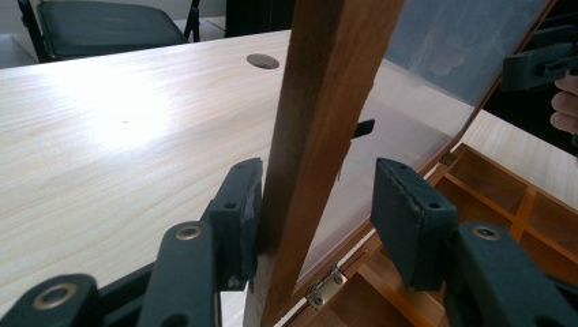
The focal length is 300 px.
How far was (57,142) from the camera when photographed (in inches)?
9.43

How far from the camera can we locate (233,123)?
0.311 metres

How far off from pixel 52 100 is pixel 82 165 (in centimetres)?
9.9

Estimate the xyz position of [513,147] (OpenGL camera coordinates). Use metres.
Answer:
(0.313, 0.022, -0.410)

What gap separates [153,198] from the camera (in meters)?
0.221

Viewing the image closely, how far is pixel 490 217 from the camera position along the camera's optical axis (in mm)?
219

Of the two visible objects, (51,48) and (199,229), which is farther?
(51,48)

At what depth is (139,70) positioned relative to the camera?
1.134 ft

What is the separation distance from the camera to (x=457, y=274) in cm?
6.3

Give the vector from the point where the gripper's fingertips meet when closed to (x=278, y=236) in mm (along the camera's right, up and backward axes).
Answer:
(-12, -11, 40)

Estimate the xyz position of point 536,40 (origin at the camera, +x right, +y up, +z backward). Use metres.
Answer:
(0.199, 0.100, -0.236)

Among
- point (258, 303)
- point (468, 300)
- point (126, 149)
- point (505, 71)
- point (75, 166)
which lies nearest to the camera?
point (468, 300)

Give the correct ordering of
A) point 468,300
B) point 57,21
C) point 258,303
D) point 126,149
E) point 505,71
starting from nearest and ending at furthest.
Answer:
point 468,300
point 258,303
point 505,71
point 126,149
point 57,21

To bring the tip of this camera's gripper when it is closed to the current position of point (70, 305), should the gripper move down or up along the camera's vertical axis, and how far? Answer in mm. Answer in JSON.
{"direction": "down", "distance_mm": 16}

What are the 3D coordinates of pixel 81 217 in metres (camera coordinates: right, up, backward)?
(-0.140, -0.036, -0.197)

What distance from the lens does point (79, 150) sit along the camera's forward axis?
0.782 ft

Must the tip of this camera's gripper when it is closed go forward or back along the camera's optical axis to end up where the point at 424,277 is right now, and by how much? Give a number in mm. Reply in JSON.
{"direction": "back", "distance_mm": 42}

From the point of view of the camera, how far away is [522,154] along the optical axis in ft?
1.317

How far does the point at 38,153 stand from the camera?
0.749 ft

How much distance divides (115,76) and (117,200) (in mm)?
180

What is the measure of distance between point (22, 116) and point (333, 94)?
1.025ft

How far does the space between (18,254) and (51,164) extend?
0.076 metres

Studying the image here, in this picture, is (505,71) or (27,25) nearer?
(505,71)

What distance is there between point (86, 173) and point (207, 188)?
0.091 meters

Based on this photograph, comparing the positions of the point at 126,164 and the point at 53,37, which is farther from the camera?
the point at 53,37

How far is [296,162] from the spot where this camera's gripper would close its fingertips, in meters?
0.055

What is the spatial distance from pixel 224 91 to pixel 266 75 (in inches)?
3.14
